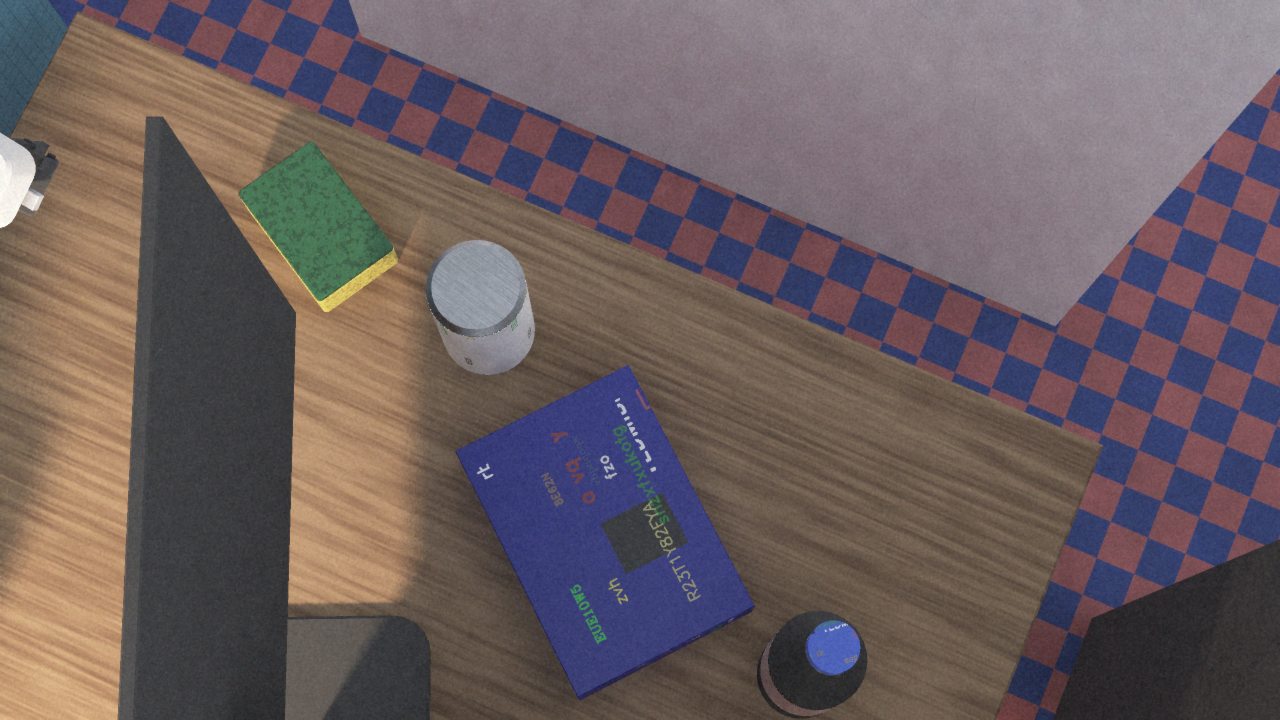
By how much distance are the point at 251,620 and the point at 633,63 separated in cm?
92.6

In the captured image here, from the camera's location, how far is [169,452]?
0.92 metres

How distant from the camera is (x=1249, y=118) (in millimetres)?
2157

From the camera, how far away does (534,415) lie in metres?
1.33

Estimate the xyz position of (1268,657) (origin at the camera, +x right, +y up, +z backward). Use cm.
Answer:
(43.7, -20.7, -133.9)

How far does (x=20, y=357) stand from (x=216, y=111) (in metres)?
0.23

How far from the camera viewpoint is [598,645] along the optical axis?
1.29 m

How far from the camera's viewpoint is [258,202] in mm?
1365

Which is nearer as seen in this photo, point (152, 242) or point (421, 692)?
point (152, 242)

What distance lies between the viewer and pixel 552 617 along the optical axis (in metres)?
1.30

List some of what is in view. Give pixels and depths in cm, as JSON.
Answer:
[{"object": "sponge", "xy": [319, 226], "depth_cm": 136.1}, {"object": "box", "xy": [604, 532], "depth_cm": 131.0}]

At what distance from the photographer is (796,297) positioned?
2.11 metres

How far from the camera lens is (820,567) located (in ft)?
4.41

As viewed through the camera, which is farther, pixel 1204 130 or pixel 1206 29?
pixel 1204 130

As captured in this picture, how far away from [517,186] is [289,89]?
0.923 feet

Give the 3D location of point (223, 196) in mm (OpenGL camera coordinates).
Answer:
(-303, 119, -1405)

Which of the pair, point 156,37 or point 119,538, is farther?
point 156,37

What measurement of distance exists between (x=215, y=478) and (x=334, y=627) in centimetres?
32.5
